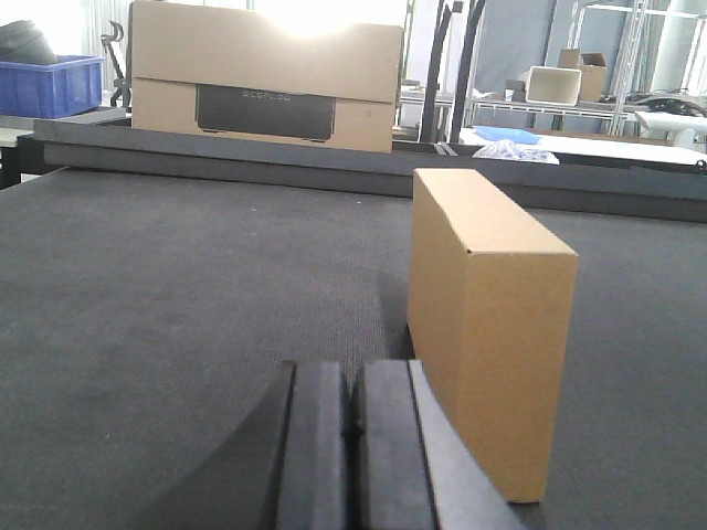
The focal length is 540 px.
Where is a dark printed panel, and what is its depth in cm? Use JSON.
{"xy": [264, 94], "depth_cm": 98.2}
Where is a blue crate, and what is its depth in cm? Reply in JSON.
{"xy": [51, 87], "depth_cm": 156.1}
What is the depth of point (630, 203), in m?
1.013
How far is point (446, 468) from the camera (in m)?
0.081
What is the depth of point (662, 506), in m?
0.330
